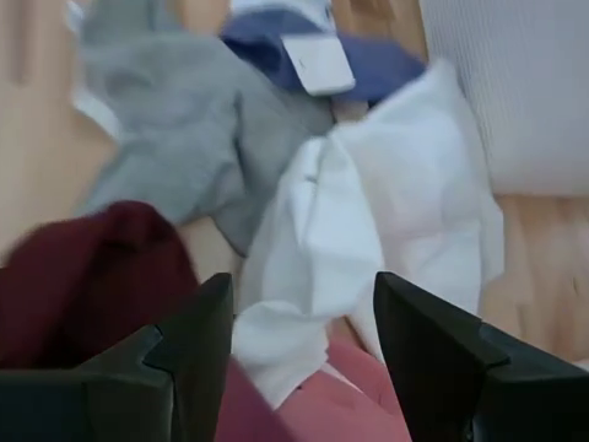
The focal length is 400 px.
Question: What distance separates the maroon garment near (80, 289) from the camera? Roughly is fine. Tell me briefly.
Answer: The depth is 16 cm.

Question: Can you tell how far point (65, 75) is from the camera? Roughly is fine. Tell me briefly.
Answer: Roughly 22 cm.

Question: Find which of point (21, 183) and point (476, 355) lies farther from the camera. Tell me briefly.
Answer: That would be point (21, 183).

